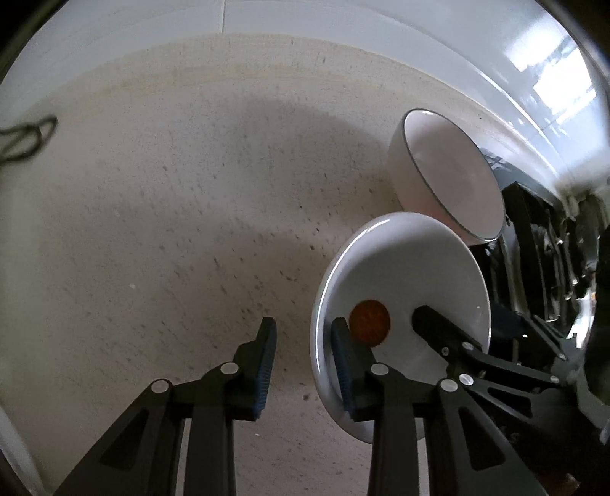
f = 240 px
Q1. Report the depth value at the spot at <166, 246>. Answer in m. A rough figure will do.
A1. That's 0.13 m.

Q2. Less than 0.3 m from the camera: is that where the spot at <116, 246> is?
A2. yes

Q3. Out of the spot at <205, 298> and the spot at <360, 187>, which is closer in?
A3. The spot at <205, 298>, it seems.

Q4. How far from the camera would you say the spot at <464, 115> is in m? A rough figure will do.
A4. 0.28 m from the camera.

